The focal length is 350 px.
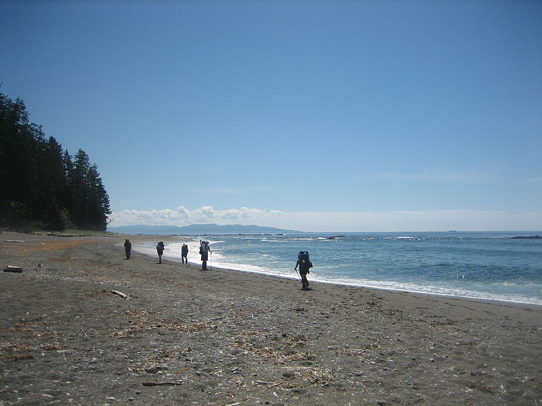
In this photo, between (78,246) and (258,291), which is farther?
(78,246)

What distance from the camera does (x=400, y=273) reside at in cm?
2509

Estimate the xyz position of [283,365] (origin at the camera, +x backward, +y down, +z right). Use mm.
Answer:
(-5863, 2728, 210)

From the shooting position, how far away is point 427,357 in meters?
6.57

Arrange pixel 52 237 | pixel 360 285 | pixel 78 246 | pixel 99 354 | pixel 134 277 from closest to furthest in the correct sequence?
pixel 99 354 < pixel 134 277 < pixel 360 285 < pixel 78 246 < pixel 52 237

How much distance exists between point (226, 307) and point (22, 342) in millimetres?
5154

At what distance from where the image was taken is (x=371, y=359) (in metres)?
6.32

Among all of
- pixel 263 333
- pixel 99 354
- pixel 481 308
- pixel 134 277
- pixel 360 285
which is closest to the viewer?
pixel 99 354

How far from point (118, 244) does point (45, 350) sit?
44219mm

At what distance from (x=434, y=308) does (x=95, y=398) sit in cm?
1085

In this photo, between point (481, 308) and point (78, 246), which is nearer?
point (481, 308)

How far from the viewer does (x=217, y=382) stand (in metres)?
5.08

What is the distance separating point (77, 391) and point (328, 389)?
133 inches

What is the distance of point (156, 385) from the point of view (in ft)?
16.0

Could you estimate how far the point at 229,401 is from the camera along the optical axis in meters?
4.55

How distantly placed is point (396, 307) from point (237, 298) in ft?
17.7

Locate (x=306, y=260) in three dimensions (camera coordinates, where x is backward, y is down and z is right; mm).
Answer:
(-16250, 2656, 1650)

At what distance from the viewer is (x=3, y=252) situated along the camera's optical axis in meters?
20.8

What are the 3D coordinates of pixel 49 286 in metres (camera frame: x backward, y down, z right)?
(-10.79, 2.58, -6.81)

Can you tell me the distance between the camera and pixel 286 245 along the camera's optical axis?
79.9 meters

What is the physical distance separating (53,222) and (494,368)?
213ft

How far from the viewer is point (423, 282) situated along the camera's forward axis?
20.9 meters

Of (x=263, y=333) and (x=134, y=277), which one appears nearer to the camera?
(x=263, y=333)
